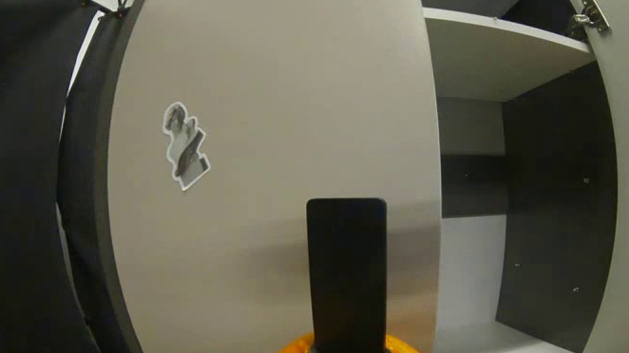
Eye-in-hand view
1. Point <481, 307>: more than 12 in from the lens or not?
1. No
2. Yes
2
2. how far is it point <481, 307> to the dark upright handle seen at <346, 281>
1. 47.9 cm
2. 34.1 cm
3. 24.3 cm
1
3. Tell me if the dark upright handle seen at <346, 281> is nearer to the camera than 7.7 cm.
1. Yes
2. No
2
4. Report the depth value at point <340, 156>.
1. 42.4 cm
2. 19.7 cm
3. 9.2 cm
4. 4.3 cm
2
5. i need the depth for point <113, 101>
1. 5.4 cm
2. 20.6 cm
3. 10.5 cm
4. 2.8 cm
2
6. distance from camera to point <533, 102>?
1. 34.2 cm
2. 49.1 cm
1
